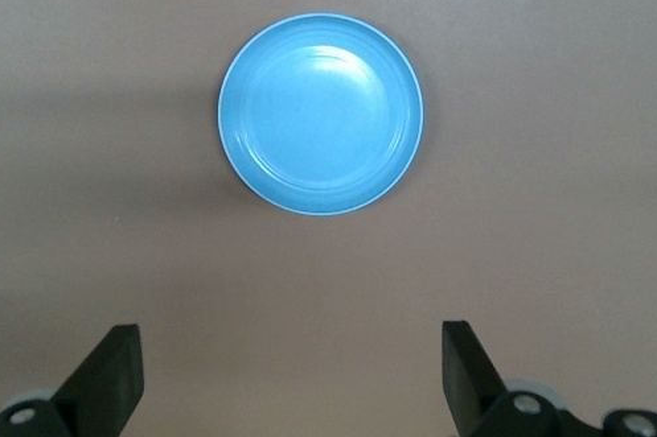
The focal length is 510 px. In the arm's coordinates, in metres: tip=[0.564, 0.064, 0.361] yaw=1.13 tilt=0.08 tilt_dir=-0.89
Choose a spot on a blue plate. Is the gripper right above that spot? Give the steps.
Blue plate: pixel (320, 116)
Going straight down, the gripper lands at: (325, 135)
Error right in the picture: about -0.004 m
Error up in the picture: about 0.019 m
Picture right, in the arm's axes = (cos(yaw), sin(yaw)) = (cos(1.13), sin(1.13)) = (0.427, 0.904)
Picture up, in the arm's axes = (-sin(yaw), cos(yaw)) = (-0.904, 0.427)
Move = error right * picture right + error up * picture up = -0.004 * (0.427, 0.904) + 0.019 * (-0.904, 0.427) = (-0.019, 0.004) m
Goal = tip + move = (0.564, 0.064) + (-0.019, 0.004) = (0.545, 0.068) m
Length of the move = sqrt((-0.019)^2 + 0.004^2) = 0.019 m
Lined up (within 0.02 m)? 0.019 < 0.02, so yes
